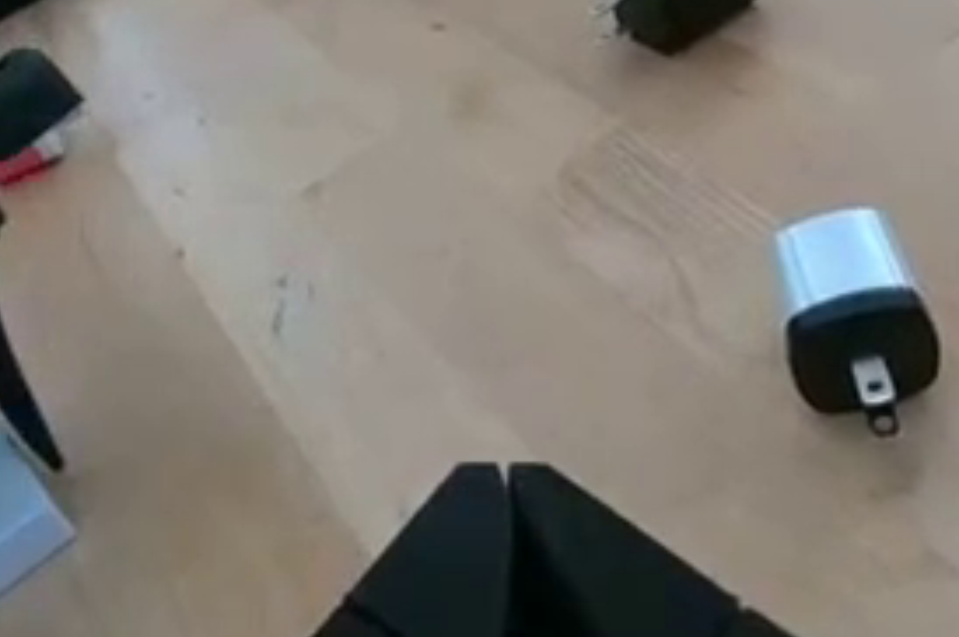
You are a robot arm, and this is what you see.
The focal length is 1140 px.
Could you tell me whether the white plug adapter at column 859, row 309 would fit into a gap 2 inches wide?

Yes.

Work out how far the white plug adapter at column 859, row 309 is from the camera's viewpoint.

I'd say 9.2 inches.

